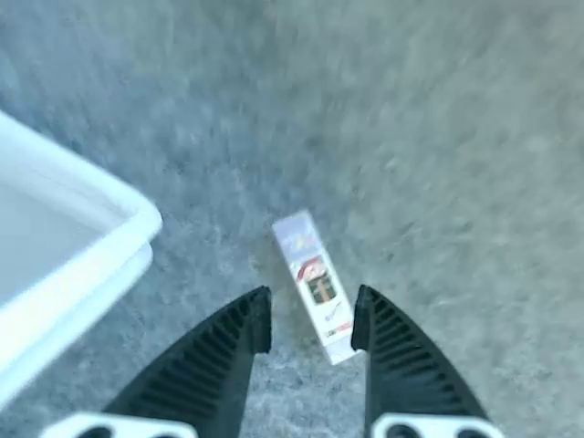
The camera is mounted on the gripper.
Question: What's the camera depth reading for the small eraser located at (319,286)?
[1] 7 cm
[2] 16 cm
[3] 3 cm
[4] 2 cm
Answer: [2] 16 cm

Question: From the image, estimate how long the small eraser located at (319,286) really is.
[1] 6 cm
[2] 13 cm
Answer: [1] 6 cm

